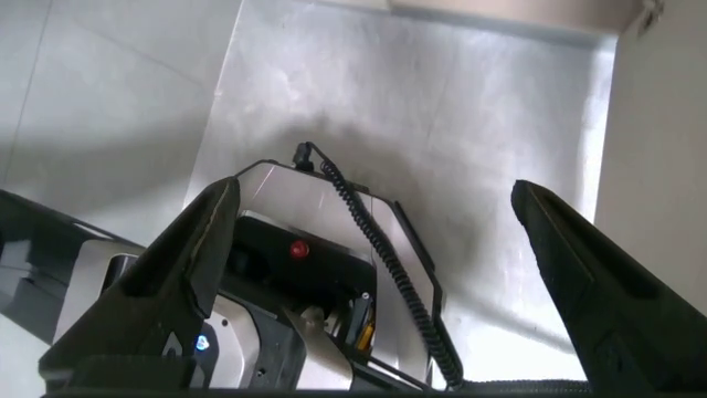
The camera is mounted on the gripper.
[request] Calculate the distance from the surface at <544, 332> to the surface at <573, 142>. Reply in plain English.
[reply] The real-world distance between the surface at <544, 332> and the surface at <573, 142> is approximately 359 millimeters.
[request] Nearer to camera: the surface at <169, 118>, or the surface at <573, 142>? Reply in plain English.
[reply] When the surface at <169, 118> and the surface at <573, 142> are compared by distance to the camera, the closer is the surface at <573, 142>.
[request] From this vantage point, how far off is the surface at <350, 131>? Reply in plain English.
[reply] Measured from the camera, the surface at <350, 131> is 821 millimeters away.
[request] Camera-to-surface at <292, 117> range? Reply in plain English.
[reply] From where the picture was taken, the surface at <292, 117> is about 882 millimeters away.
